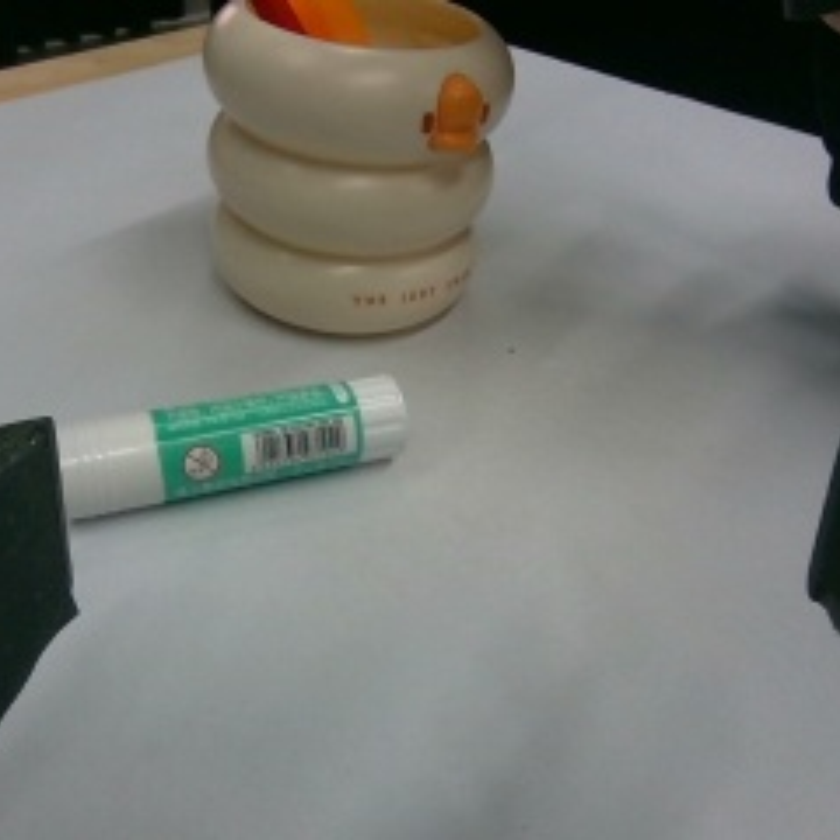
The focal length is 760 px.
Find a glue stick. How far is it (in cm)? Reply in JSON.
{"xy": [159, 456], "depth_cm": 19.7}
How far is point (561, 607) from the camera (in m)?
0.20
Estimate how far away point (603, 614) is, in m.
0.20
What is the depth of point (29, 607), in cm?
7.7
